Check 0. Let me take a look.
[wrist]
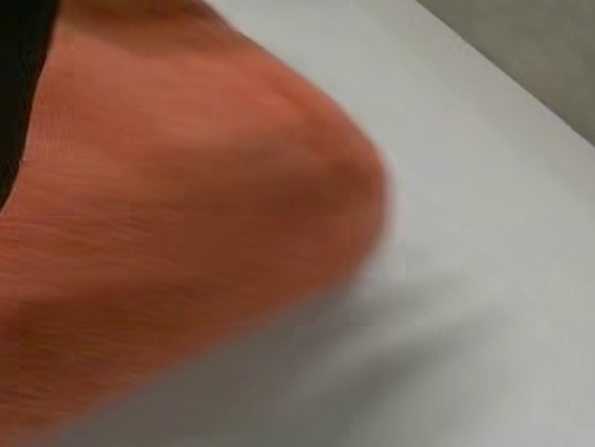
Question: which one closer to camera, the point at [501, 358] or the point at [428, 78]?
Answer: The nearer to the camera, of the point at [501, 358] and the point at [428, 78], is the point at [501, 358].

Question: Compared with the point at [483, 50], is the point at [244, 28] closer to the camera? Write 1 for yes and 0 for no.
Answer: 1

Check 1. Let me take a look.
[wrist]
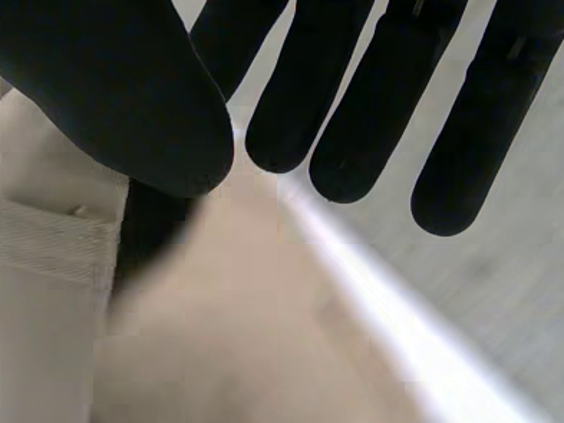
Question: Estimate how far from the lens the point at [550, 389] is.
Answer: The point at [550, 389] is at a depth of 54.4 cm.

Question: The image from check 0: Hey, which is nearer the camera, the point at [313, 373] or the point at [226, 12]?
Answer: Between the point at [313, 373] and the point at [226, 12], the one that comes first in depth is the point at [313, 373].

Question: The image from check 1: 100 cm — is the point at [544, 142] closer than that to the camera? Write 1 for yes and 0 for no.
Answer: 1

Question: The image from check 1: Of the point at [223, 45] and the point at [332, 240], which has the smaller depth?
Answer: In the depth comparison of the point at [223, 45] and the point at [332, 240], the closer one is the point at [223, 45].

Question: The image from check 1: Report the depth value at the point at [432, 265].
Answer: The point at [432, 265] appears at a camera distance of 59.7 cm.

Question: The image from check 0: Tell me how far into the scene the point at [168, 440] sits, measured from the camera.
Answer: From the lens, the point at [168, 440] is about 18.8 cm away.

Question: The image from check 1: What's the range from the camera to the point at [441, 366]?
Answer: The point at [441, 366] sits 48.9 cm from the camera.

